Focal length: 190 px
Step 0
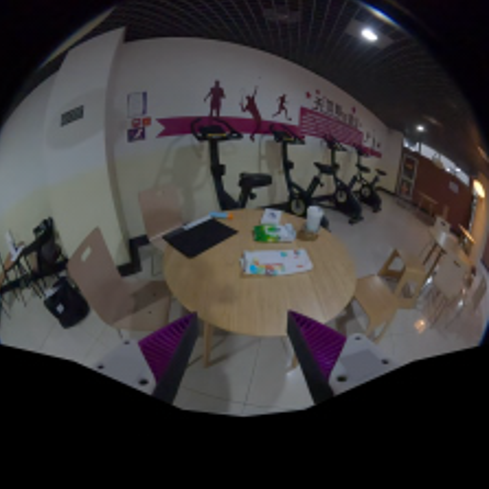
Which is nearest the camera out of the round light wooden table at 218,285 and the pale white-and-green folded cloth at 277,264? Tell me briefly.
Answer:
It looks like the round light wooden table is nearer.
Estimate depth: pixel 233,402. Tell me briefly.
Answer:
Roughly 33.3 in.
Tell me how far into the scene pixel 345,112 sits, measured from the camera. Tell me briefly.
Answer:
Somewhere near 117.6 in.
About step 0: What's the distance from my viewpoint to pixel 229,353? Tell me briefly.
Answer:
Around 45.1 in.
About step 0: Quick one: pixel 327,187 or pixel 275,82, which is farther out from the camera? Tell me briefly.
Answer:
That's pixel 327,187.
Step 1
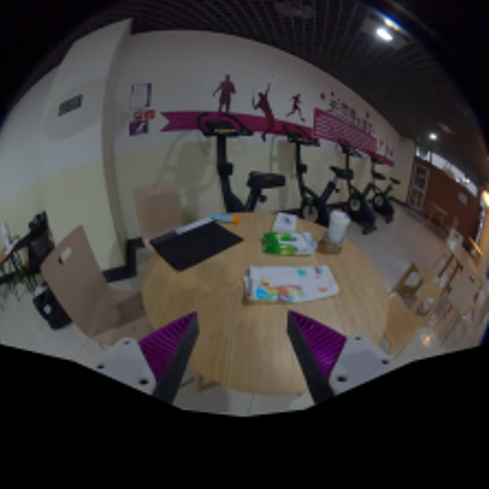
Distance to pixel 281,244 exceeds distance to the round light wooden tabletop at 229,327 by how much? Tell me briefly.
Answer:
Around 11.2 in, I think.
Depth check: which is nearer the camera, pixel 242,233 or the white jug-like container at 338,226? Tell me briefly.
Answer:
It's the white jug-like container at 338,226.
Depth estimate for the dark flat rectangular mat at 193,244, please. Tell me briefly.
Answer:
Looks like 29.0 in.
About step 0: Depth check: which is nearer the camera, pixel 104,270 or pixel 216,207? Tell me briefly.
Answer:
Pixel 104,270 is nearer the lens.
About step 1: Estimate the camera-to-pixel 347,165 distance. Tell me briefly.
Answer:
The depth is 115.7 in.
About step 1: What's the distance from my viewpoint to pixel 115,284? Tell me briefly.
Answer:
Maybe 60.4 in.
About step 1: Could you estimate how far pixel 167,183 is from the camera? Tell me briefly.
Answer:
Maybe 54.8 in.
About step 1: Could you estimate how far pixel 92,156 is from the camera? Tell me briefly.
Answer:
It's about 38.8 in away.
